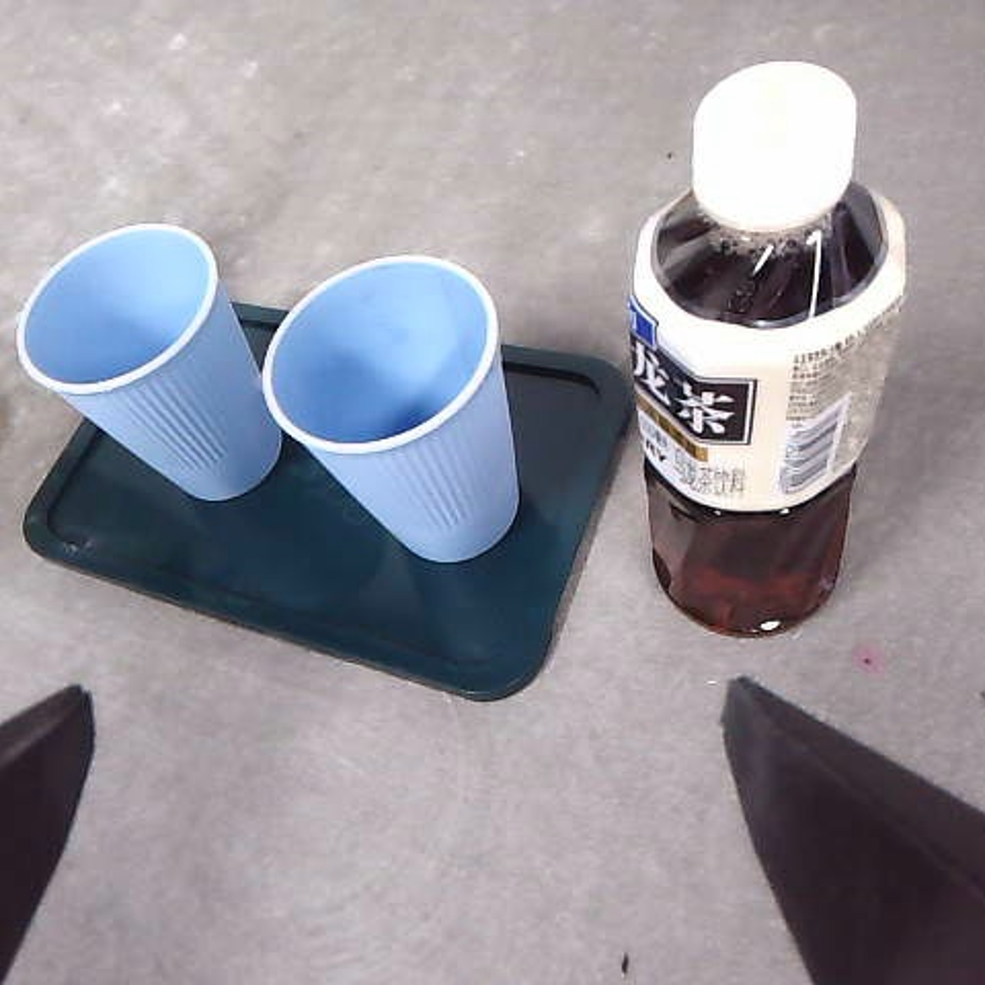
Estimate the dark tea bottle at <772, 271>'s real width, not how big it looks in the image. Measure in cm. Return JSON.
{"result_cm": 6.0}
Is the black tray at <284, 559> or is the dark tea bottle at <772, 271> the farther one from the camera? Return JSON.
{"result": "black tray"}
Along the viewing direction, how far away is the white cap at <776, 124>? Measure in cm. Return JSON.
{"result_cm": 18.8}
